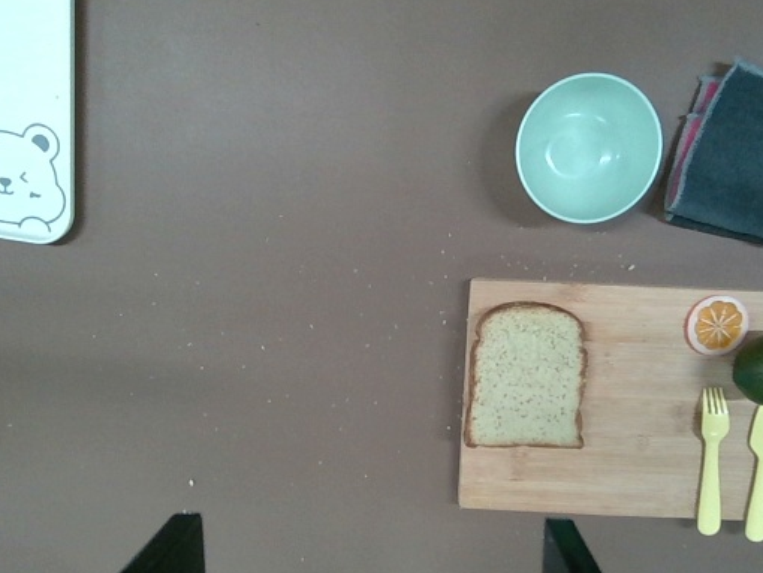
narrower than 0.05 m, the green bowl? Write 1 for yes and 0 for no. 0
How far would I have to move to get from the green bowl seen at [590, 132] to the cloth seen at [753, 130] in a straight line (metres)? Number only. 0.141
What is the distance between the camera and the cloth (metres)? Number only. 0.500
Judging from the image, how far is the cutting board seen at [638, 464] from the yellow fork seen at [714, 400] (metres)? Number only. 0.096
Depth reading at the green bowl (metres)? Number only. 0.505
